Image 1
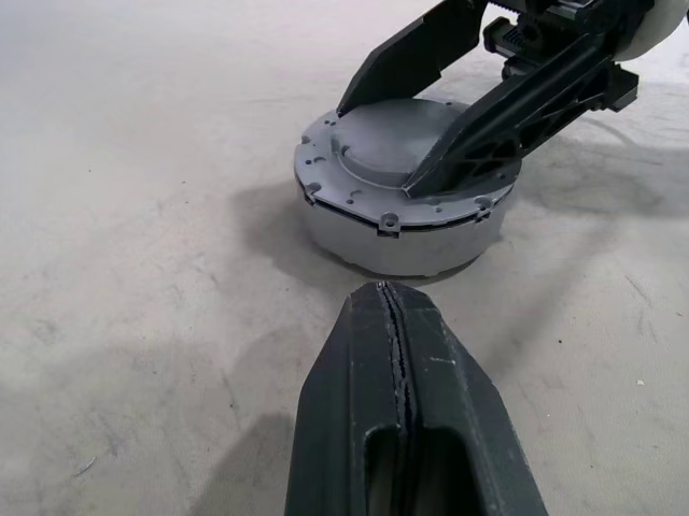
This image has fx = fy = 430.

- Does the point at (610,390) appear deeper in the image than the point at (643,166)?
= No
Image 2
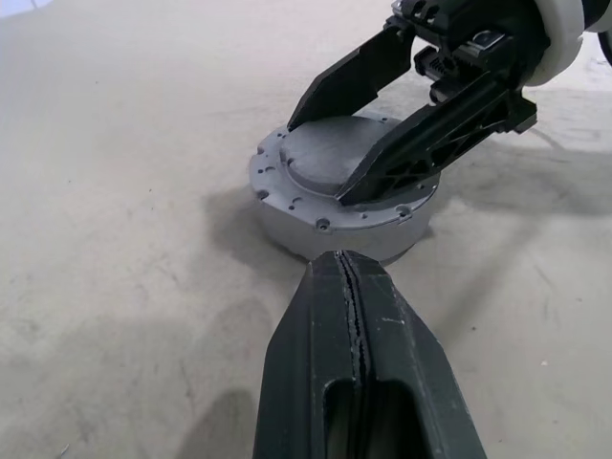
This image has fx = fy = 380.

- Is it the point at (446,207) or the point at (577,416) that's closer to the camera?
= point at (577,416)
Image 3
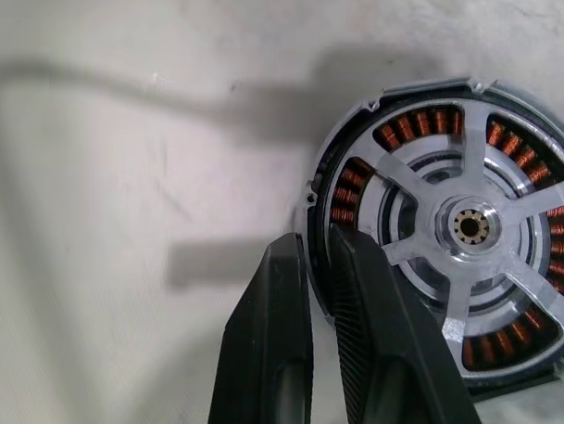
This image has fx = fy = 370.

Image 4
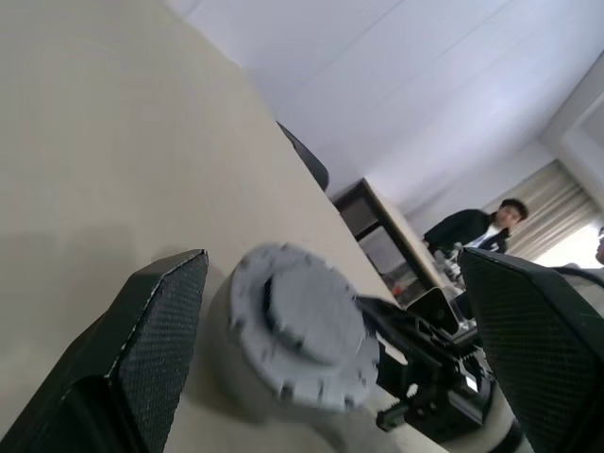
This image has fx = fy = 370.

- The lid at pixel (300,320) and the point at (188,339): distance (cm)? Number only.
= 8.1
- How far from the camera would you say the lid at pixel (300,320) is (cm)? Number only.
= 16.5
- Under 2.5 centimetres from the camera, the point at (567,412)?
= No
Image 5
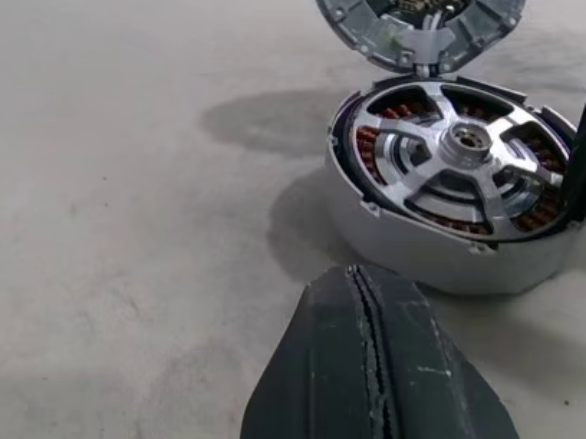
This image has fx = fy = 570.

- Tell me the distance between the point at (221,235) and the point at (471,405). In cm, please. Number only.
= 15.0
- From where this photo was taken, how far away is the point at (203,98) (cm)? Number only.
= 27.5
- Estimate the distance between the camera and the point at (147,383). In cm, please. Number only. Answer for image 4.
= 6.6
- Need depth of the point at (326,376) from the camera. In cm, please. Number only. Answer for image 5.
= 6.5
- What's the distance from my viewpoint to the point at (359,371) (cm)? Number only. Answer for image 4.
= 17.9
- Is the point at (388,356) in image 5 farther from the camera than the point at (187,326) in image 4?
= No
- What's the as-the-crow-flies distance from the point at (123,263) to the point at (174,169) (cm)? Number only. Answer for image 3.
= 3.3
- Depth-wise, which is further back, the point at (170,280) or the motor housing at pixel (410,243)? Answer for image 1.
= point at (170,280)
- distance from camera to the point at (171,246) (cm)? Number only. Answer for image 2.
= 19.3
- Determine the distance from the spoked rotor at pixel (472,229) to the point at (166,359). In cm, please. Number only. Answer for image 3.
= 9.5
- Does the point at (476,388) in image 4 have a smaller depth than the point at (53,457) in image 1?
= No
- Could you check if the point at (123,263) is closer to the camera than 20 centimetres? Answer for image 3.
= Yes
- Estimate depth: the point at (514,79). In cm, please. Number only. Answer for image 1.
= 14.0
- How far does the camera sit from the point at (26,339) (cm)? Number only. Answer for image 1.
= 16.2
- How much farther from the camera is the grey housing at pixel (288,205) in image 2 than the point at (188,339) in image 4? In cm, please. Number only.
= 7.4
